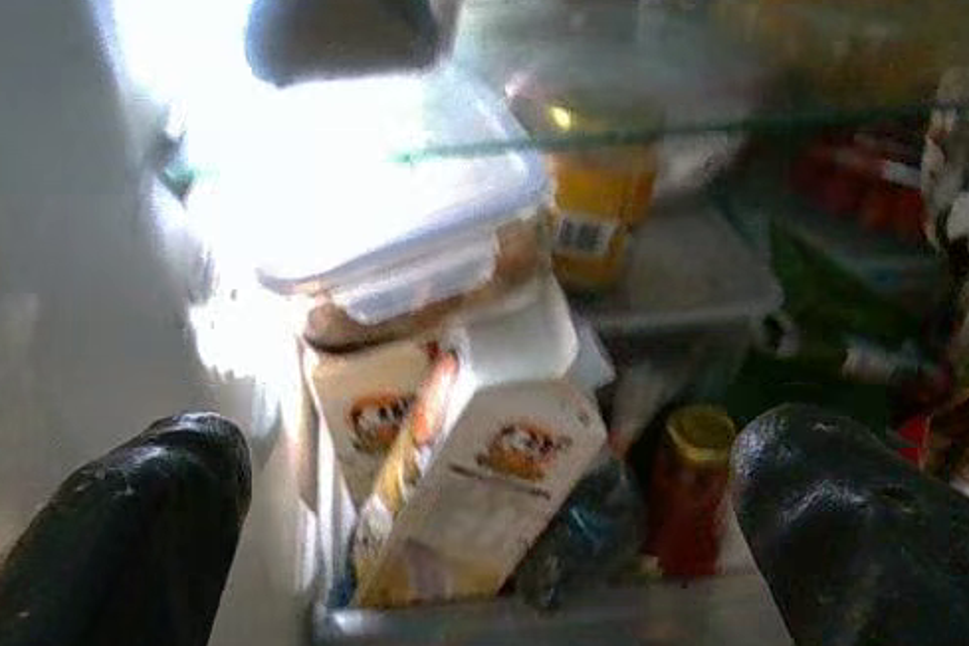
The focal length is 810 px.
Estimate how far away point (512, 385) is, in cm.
34.0
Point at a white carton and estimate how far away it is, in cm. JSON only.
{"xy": [502, 434], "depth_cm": 35.4}
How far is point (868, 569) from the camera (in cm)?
7.3
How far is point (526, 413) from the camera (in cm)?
34.8
